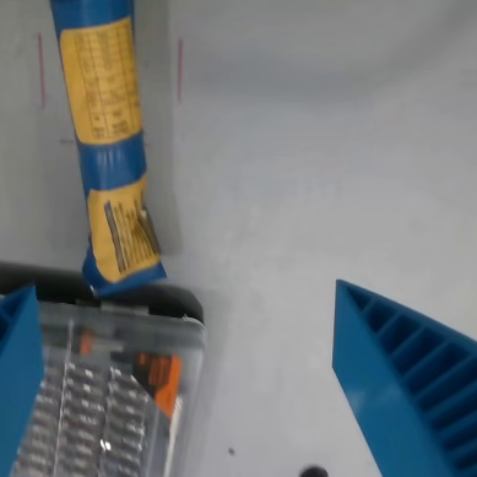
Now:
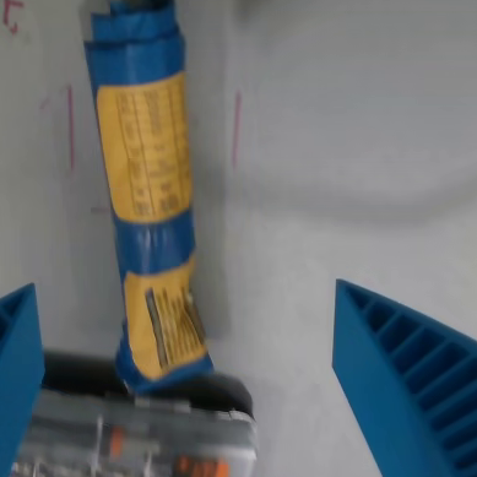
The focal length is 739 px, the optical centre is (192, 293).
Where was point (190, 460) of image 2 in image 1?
[148, 355]
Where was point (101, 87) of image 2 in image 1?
[63, 31]
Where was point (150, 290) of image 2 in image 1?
[108, 202]
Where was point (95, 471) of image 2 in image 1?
[68, 368]
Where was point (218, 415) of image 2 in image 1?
[172, 319]
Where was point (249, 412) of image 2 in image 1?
[199, 318]
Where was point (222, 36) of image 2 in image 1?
out of view
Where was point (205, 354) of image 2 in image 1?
[158, 262]
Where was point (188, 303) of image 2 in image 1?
[141, 215]
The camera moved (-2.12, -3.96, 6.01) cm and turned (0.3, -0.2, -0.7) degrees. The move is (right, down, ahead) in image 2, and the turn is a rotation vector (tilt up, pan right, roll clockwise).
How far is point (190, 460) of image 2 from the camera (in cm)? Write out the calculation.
In image 1: (148, 355)
Lens distortion: small
Corrected for the turn = (148, 355) rotated by (-0.3, 0.2, 0.7) degrees = (150, 358)
Parallax in y = 358 - 460 = -102 px
Pixels from centre = 358 - 293 = 65 px
Depth = (focal length · move down - pixels from centre · move ahead) / parallax = (739 · (-3.96) - 65 · 6.01) / (-102) = (-2926.44 - 390.65) / (-102) = -3317.09 / (-102) = 32.5 cm
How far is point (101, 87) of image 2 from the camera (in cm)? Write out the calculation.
In image 1: (63, 31)
Lens distortion: small
Corrected for the turn = (63, 31) rotated by (-0.3, 0.2, 0.7) degrees = (69, 34)
Parallax in y = 34 - 87 = -53 px
Pixels from centre = 34 - 293 = -259 px
Depth = (focal length · move down - pixels from centre · move ahead) / parallax = (739 · (-3.96) - (-259) · 6.01) / (-53) = (-2926.44 - (-1556.59)) / (-53) = -1369.85 / (-53) = 25.8 cm
